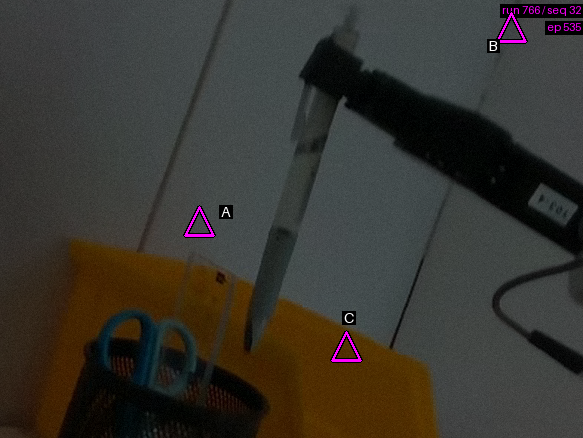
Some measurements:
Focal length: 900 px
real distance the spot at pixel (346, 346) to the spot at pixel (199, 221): 13.9 centimetres
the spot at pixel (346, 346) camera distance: 57.0 centimetres
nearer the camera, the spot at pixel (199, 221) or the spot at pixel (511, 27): the spot at pixel (199, 221)
